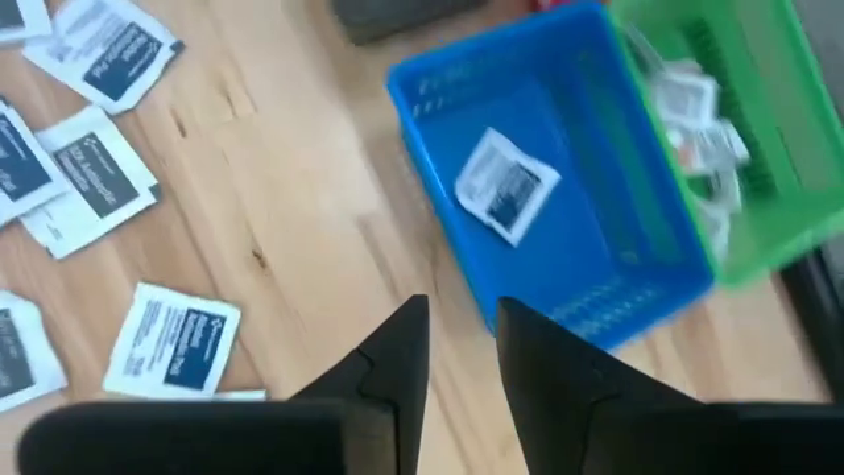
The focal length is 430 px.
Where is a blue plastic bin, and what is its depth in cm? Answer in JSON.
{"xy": [604, 268], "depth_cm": 25.4}
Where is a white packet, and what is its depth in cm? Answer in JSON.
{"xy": [115, 190], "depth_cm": 20.1}
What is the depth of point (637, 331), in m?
0.198
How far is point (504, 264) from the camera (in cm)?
24.4
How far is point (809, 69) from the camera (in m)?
0.230
